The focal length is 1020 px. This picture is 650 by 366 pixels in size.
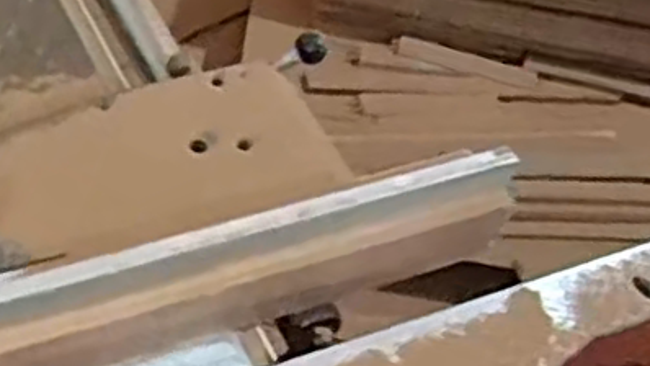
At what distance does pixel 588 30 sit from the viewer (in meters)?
2.042

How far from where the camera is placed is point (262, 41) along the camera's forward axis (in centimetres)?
221.9

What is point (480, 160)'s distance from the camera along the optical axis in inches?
30.69

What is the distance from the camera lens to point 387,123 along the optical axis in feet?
6.399

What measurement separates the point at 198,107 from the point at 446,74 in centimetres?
128.4

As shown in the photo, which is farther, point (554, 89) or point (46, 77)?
point (554, 89)

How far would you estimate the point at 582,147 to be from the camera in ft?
6.601

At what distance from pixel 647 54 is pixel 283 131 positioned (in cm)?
142.8

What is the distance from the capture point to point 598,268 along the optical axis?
0.852 m

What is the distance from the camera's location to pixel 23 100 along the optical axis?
2.800 ft

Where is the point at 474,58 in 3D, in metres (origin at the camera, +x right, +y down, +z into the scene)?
(0.287, -0.242, 2.065)

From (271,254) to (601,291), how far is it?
0.945ft

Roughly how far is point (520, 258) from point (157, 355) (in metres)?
1.138

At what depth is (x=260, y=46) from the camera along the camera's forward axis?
2233 millimetres

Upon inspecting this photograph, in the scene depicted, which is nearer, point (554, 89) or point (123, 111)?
point (123, 111)

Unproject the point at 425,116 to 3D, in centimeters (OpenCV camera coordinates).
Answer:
(18.6, -12.4, 198.3)

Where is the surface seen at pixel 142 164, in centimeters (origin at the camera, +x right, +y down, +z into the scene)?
(-13.6, -1.4, 75.8)

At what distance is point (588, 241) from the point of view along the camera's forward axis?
183.6 cm

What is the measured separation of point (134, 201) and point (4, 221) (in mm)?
93

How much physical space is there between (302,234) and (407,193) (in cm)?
8.7
